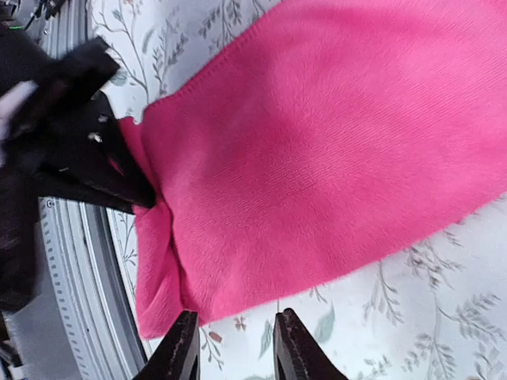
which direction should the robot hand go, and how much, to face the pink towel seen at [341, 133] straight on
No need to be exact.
Right by 5 centimeters, up by 5 centimeters.

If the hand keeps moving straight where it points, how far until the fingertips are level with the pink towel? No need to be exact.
Approximately 7 centimeters.

